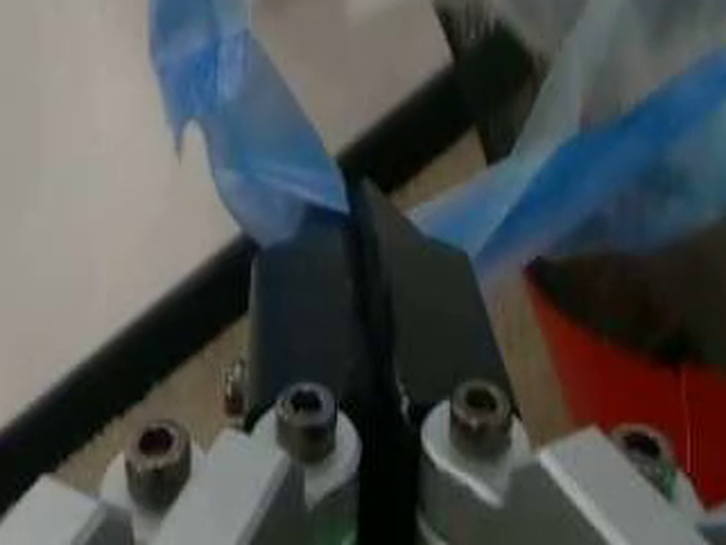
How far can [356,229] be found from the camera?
123mm

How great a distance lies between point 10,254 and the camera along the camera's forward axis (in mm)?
515

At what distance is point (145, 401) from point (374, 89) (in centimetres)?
26.4

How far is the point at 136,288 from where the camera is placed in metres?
0.565

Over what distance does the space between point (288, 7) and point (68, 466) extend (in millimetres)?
317

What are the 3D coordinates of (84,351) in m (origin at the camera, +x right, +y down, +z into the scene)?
(-0.220, 0.047, 0.563)

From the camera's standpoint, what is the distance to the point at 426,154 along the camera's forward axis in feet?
2.055

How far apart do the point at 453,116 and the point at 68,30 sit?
0.308 m

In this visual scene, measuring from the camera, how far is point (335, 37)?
56.1 cm

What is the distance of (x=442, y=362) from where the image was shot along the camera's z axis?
0.096 metres

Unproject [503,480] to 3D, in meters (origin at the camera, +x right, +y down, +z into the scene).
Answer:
(0.015, 0.017, 0.083)

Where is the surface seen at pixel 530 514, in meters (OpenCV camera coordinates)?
(0.016, 0.018, 0.076)

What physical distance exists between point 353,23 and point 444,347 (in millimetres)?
492

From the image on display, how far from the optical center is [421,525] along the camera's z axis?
0.087 m

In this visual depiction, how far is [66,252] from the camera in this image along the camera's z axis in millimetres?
531

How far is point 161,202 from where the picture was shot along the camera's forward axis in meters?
0.552
